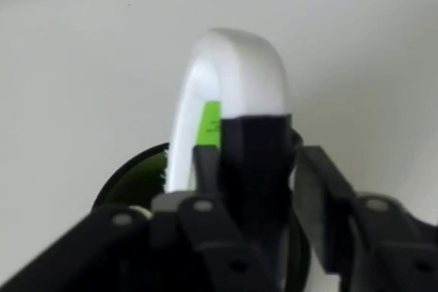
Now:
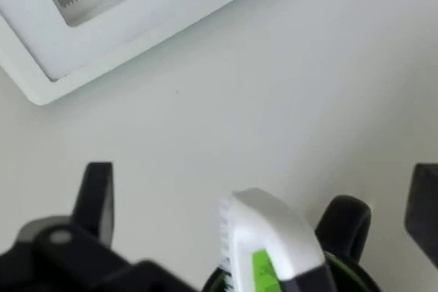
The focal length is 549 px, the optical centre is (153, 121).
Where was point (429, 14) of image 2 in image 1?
out of view
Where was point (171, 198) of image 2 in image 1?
[95, 110]
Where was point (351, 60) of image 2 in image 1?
[312, 19]
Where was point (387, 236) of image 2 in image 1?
hidden
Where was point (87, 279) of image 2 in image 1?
on the gripper
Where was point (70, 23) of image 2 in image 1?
out of view
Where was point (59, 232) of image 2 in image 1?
on the gripper
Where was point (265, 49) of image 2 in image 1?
out of view
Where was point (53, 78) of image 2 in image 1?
out of view
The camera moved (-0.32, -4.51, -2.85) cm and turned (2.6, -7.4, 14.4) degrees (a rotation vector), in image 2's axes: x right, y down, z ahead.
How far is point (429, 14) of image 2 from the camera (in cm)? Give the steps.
In image 1: out of view, so can't triangulate
Depth ~ 43.5 cm
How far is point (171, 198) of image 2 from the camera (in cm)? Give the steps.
In image 1: (95, 110)
Lens distortion: small
Corrected for the turn = (95, 110) rotated by (-2.6, 7.4, -14.4) degrees = (168, 141)
Disparity in y = 141 - 198 = -57 px
Pixels from centre = 141 - 121 = 20 px
Depth = (focal length * move down - pixels from centre * move ahead) / disparity = (549 * (-4.51) - 20 * (-2.85)) / (-57) = (-2475.99 - (-57)) / (-57) = -2418.99 / (-57) = 42.4 cm
